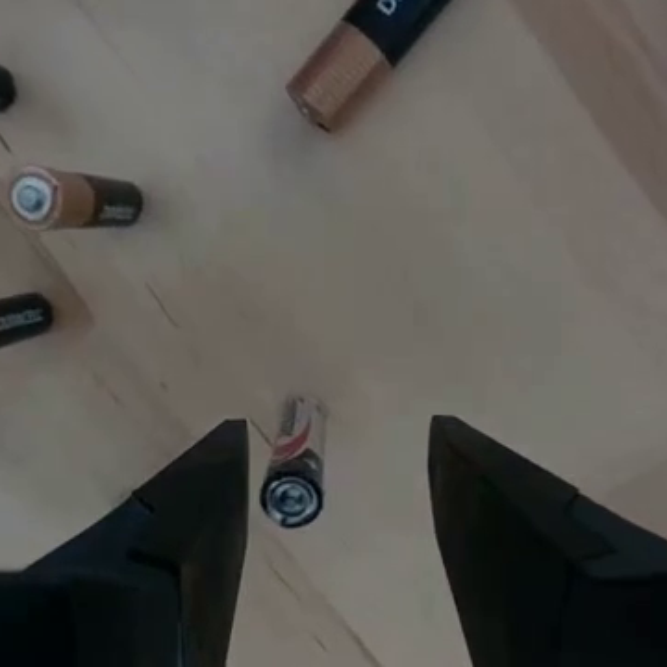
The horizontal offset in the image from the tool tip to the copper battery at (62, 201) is 4.3 cm left.
